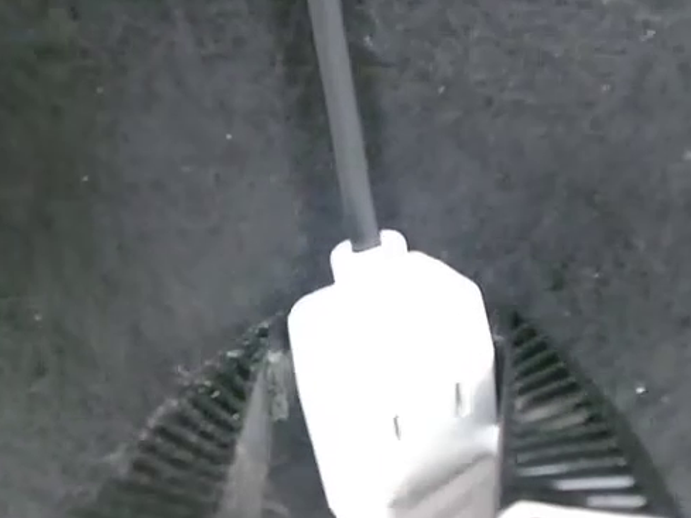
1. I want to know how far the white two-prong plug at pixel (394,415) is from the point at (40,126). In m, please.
0.073 m.
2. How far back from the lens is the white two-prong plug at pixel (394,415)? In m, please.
0.098 m.
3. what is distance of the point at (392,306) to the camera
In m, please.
0.096 m.
